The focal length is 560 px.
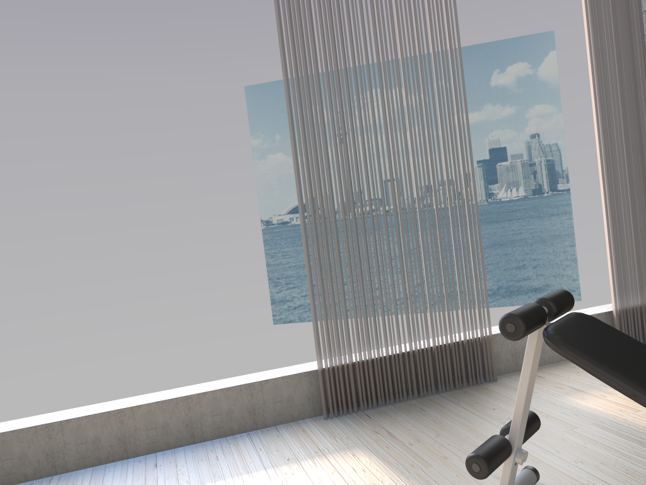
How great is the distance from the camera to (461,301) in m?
3.30

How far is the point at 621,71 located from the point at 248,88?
32113 millimetres

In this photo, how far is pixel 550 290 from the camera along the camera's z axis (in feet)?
102

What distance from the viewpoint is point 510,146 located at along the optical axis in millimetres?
30918

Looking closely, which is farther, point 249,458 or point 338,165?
point 338,165

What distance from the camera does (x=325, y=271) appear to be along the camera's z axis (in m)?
3.05

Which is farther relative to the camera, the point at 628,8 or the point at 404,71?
the point at 628,8

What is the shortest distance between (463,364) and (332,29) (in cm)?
206

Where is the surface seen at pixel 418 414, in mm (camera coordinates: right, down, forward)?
(508, 914, 2974)

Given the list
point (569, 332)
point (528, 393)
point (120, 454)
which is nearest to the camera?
point (569, 332)

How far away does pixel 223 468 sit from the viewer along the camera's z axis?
2588mm

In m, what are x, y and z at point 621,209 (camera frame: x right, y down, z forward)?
(1.94, -0.21, 3.65)

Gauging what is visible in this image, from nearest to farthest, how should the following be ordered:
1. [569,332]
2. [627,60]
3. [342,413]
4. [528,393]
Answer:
1. [569,332]
2. [528,393]
3. [342,413]
4. [627,60]

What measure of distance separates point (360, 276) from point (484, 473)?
1.51 metres

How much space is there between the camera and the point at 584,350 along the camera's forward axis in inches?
61.8

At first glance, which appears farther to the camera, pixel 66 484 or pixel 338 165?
pixel 338 165

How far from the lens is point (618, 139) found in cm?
364

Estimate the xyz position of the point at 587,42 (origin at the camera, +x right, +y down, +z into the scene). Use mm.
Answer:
(1701, -1283, 3596)

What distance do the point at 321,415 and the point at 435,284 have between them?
0.99 meters

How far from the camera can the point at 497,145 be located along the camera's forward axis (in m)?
31.1

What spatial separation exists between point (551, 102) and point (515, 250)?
27.0 ft

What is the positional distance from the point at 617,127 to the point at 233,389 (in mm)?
2916

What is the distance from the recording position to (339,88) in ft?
10.1
